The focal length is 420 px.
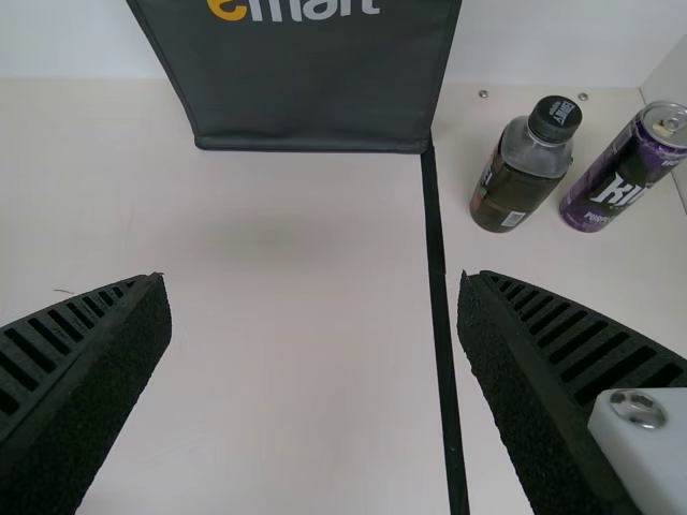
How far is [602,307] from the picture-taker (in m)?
0.459

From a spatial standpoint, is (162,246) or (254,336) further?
(162,246)

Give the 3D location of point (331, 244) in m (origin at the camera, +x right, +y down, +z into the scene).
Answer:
(-0.015, -0.015, 0.487)

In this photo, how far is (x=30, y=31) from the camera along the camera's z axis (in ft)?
1.746

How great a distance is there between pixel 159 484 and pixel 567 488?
1.365 feet

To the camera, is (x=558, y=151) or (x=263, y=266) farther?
(x=263, y=266)

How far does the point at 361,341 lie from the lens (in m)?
0.439

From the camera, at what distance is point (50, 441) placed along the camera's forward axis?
0.066 m

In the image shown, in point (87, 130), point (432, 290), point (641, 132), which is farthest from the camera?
point (87, 130)

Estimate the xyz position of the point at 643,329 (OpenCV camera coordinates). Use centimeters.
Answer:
(32.3, 7.9, 45.0)

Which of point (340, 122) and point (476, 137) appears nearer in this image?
point (340, 122)

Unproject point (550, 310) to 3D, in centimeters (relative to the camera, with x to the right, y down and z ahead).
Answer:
(4.4, 1.2, 9.0)

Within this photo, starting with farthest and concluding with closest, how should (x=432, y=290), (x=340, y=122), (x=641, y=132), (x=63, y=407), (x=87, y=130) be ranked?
(x=87, y=130) → (x=340, y=122) → (x=432, y=290) → (x=641, y=132) → (x=63, y=407)

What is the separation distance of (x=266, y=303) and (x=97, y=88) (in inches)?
16.18

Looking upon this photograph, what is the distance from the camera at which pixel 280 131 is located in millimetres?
519

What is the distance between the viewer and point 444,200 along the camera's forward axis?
1.685 ft

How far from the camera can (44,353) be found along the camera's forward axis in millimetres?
78

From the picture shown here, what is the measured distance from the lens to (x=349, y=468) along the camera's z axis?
0.389m

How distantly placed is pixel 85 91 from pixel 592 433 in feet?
2.313

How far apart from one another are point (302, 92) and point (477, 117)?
0.827 ft

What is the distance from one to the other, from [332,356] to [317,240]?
0.134m

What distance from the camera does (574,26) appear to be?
1.706ft

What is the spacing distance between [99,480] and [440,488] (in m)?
0.313
